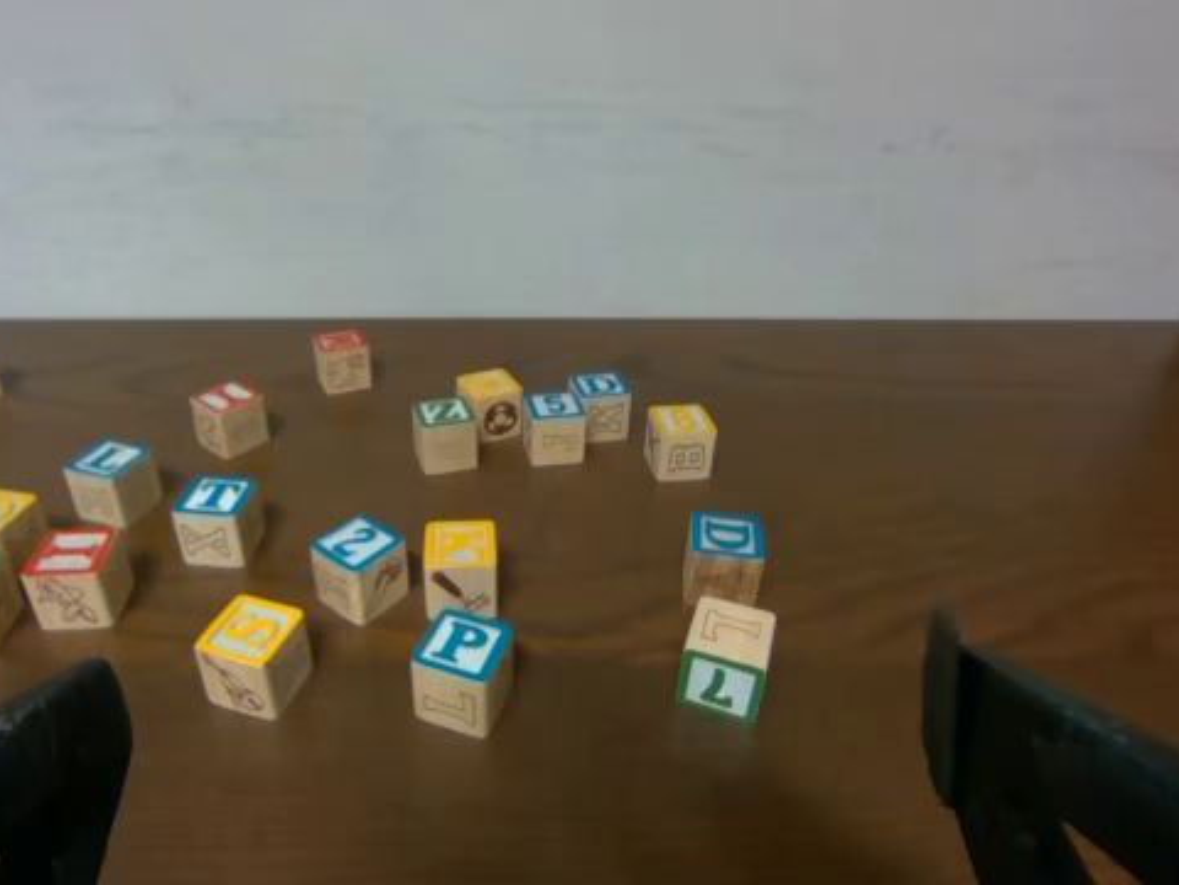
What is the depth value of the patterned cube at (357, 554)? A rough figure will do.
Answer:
33 centimetres
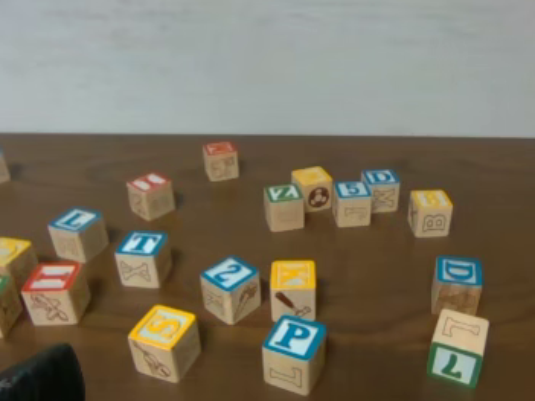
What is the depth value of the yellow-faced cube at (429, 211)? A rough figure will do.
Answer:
43 centimetres
